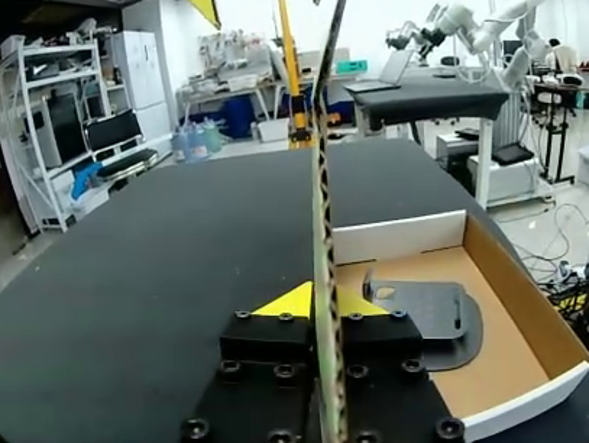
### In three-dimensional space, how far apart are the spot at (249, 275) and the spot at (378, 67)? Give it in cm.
468.1 cm

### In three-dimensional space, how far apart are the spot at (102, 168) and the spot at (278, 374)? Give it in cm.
167.0 cm

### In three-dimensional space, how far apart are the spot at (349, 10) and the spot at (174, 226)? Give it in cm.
469.9 cm

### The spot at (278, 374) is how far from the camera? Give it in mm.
71 mm

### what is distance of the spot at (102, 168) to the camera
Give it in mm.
1368 mm

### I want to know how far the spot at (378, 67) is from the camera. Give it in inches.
161.7 in

